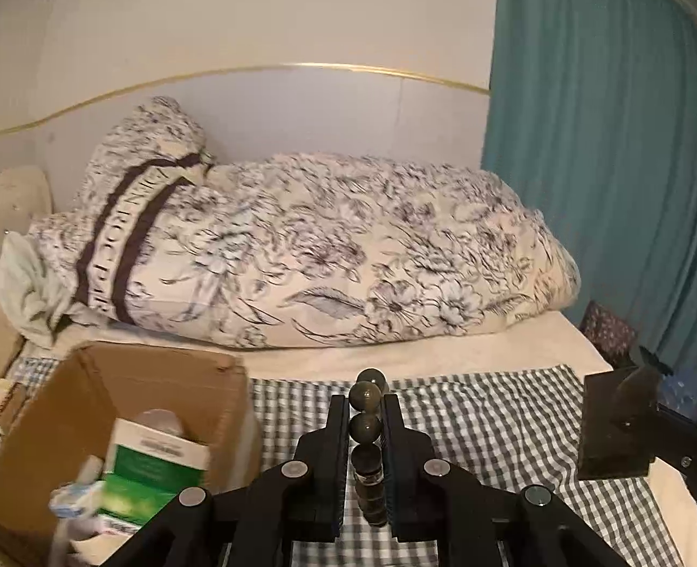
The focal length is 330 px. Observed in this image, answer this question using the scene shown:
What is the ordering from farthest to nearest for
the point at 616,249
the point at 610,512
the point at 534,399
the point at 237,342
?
the point at 616,249, the point at 237,342, the point at 534,399, the point at 610,512

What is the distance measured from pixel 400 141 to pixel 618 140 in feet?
3.626

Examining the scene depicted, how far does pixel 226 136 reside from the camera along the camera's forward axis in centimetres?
111.3

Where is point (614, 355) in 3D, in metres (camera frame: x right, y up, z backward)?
(1.517, -0.360, -1.421)

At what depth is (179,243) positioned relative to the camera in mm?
497

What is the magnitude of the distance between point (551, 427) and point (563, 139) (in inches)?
51.08

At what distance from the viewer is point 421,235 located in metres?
0.672

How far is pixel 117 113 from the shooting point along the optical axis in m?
1.019

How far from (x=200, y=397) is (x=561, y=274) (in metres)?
0.762

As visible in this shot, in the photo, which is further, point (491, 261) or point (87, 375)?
point (491, 261)

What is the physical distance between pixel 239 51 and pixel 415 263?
106.0 cm

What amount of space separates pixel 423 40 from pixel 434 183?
67.7 centimetres

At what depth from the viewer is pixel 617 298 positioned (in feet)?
4.924

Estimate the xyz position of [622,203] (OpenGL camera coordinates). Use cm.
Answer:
(137.9, 46.2, -123.8)

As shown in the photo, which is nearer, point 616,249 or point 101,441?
point 101,441

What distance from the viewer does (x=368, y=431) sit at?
0.340 ft

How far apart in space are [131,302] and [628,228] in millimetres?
2052

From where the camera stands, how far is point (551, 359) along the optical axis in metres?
0.539

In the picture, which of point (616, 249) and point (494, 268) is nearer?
point (494, 268)

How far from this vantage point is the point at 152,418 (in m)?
0.282

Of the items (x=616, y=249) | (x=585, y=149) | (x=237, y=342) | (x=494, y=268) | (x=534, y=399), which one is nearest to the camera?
(x=534, y=399)

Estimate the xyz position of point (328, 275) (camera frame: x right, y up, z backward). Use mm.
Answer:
(-32, 14, -538)

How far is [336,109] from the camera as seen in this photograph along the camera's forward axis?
108.7 cm
